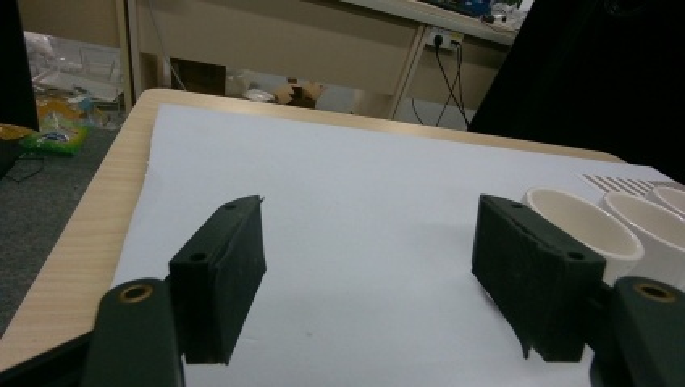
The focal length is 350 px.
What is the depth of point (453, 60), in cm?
166.8
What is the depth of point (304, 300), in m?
0.195
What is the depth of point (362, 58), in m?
1.586
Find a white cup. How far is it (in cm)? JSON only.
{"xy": [574, 213], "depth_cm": 22.1}
